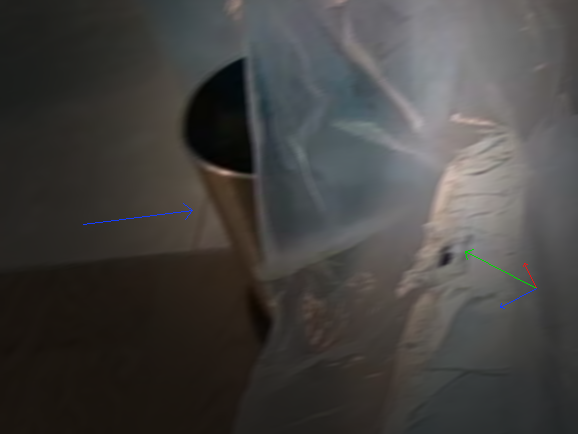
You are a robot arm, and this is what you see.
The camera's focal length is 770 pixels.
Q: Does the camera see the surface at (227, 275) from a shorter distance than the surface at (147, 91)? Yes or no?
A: Yes
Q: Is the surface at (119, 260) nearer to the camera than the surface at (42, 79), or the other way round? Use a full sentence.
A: From the camera's viewpoint, the closer of the surface at (42, 79) and the surface at (119, 260) is the surface at (119, 260).
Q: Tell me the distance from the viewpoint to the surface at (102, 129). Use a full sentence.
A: The image puts the surface at (102, 129) at a depth of 1.27 metres.
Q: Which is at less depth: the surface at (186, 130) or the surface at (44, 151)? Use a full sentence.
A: Depth-wise, of the surface at (186, 130) and the surface at (44, 151), the nearer is the surface at (186, 130).
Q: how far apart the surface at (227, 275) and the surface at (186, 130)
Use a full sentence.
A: The vector from the surface at (227, 275) to the surface at (186, 130) has a length of 0.30 metres.
